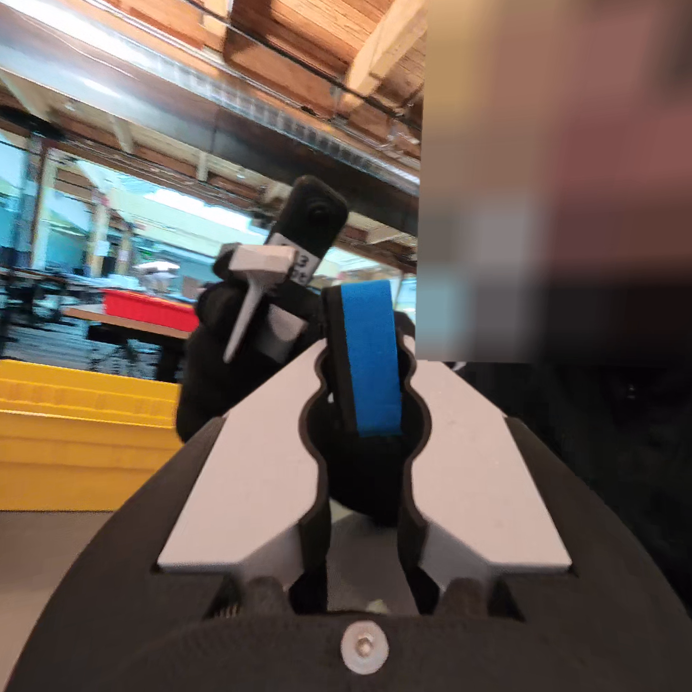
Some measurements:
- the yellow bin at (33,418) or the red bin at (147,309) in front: yellow bin
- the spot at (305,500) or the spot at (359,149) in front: spot at (305,500)
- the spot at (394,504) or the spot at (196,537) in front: spot at (196,537)
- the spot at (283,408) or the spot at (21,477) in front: spot at (283,408)
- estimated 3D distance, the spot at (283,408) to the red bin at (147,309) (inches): 73.2
